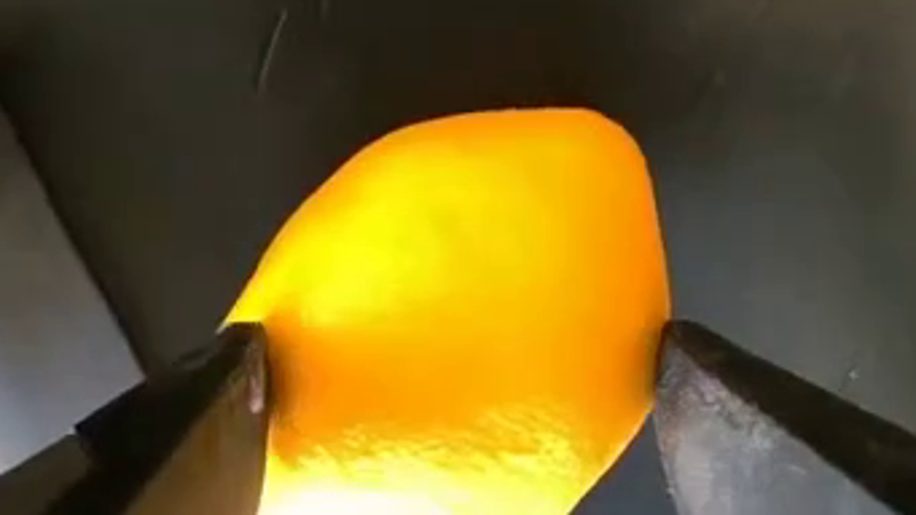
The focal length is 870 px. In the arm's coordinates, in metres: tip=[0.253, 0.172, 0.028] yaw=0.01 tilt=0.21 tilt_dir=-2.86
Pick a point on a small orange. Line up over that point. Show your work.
Small orange: at (452, 344)
Going straight down, the gripper lands at: (473, 368)
Error right in the image ≈ -0.001 m
Error up in the image ≈ 0.010 m
Image right, in the arm's axes = (cos(yaw), sin(yaw)) = (cos(0.01), sin(0.01)) = (1.000, 0.010)
Image up, in the arm's axes = (-sin(yaw), cos(yaw)) = (-0.010, 1.000)
Move = error right · image right + error up · image up = -0.001 · (1.000, 0.010) + 0.010 · (-0.010, 1.000) = (-0.001, 0.010) m
New position = tip + move = (0.253, 0.172) + (-0.001, 0.010) = (0.252, 0.182) m
Length of the move = √((-0.001)² + 0.010²) = 0.010 m
Lined up already (within 0.02 m)? 0.010 < 0.02, so yes
